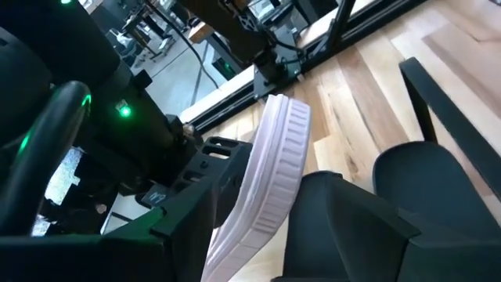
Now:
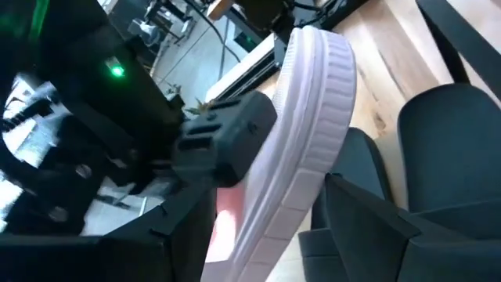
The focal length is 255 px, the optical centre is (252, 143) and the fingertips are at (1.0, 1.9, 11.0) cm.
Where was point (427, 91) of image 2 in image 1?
[399, 145]
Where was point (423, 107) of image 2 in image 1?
[397, 160]
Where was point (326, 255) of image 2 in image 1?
out of view
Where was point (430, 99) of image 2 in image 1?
[403, 153]
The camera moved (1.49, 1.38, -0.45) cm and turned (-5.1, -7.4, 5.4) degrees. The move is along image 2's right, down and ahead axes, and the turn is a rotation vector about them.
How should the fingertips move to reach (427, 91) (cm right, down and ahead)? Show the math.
Match in image 1: (399, 145)
Lens distortion: small
With the camera's turn undone = (399, 145) rotated by (5.1, 7.4, -5.4) degrees = (446, 105)
Parallax in x = 446 - 427 = 19 px
Pixels from centre = 446 - 252 = 194 px
Depth = (focal length × move right - pixels from centre × move ahead) / parallax = (255 × 1.49 - 194 × (-0.45)) / 19 = (379.95 - (-87.3)) / 19 = 467.25 / 19 = 24.6 cm
Right of the camera ≈ 17.1 cm
Down from the camera ≈ -5.1 cm
Offset = (right, down, depth) - fingertips = (17.1, -5.1, 24.6) - (1.0, 1.9, 11.0) = (16.1, -7.0, 13.6) cm
Between the fingers? no
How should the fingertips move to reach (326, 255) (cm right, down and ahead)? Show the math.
Match in image 1: out of view, so can't triangulate
Depth by eye ≈ 21.8 cm
Right of the camera = (x - centre x) × depth / focal length = (326 - 252) × 21.8 / 255 = 6.3 cm
Down from the camera = (y - centre y) × depth / focal length = (255 - 143) × 21.8 / 255 = 9.6 cm
Offset = (right, down, depth) - fingertips = (6.3, 9.6, 21.8) - (1.0, 1.9, 11.0) = (5.3, 7.7, 10.8) cm
Between the fingers? no
